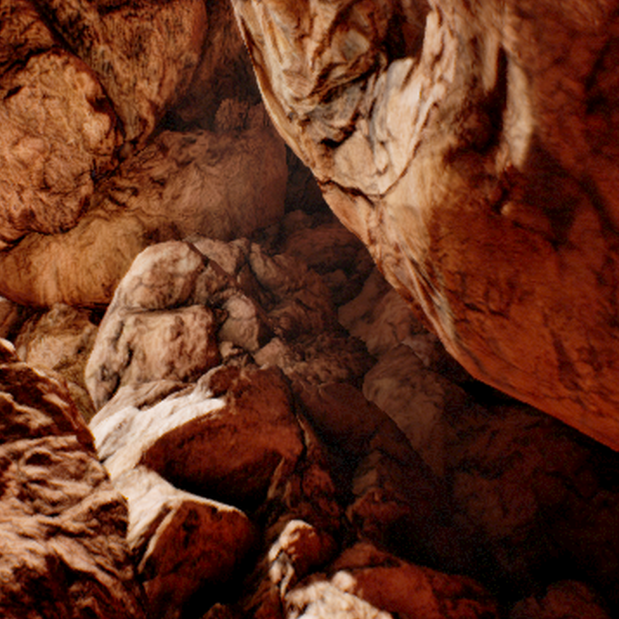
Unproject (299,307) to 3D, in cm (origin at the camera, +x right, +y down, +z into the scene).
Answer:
(-85, -29, 3524)

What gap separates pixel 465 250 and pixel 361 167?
4422mm

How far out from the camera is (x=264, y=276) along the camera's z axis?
1369 inches

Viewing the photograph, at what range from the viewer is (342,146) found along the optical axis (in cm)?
1361

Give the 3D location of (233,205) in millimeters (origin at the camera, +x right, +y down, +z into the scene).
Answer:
(-5553, -7531, 38565)

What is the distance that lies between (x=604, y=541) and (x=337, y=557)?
30.6ft

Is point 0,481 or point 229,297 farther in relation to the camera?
point 229,297

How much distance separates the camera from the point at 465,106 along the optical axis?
8.36 meters

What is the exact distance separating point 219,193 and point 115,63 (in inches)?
448

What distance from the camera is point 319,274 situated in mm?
39601

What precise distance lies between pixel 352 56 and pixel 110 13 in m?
22.3

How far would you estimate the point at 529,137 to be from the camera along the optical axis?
746 cm

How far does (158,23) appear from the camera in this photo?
28403 mm

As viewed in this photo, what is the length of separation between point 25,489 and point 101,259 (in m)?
21.9

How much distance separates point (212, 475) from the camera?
1779 centimetres

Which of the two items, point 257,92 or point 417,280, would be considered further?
point 257,92

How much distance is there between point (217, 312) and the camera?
30.9 metres

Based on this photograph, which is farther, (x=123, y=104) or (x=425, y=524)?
(x=123, y=104)

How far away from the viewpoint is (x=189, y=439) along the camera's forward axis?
1773 centimetres

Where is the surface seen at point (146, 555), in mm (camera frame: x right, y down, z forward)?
(-4382, 6380, 15004)

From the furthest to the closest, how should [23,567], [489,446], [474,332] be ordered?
1. [489,446]
2. [23,567]
3. [474,332]

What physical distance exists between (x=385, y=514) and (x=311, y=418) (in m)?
4.01

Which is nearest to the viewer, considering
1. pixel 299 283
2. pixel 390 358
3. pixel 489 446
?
pixel 489 446
